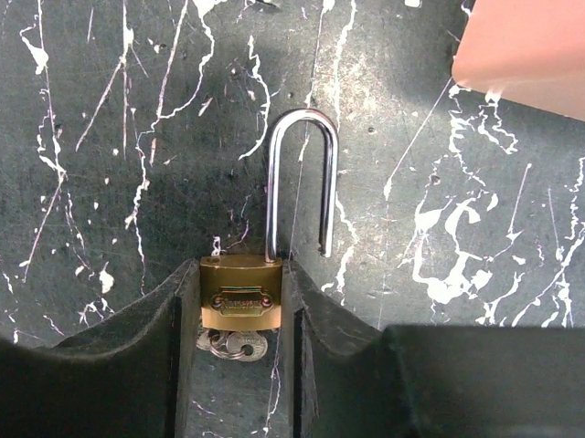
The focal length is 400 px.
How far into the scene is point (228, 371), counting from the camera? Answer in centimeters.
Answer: The camera is 16.5 cm from point (228, 371).
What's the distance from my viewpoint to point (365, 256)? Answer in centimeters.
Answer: It's about 15.3 cm away.
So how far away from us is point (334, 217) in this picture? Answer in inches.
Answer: Around 5.8 in.
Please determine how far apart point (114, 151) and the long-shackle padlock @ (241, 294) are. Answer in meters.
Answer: Just about 0.068 m.
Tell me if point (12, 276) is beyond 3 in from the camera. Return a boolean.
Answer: True
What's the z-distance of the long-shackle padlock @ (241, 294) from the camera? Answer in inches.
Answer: Roughly 5.6 in.
